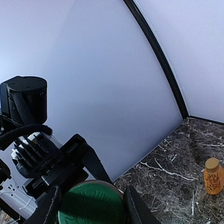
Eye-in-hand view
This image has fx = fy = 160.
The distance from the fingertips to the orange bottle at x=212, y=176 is 40.3 centimetres.
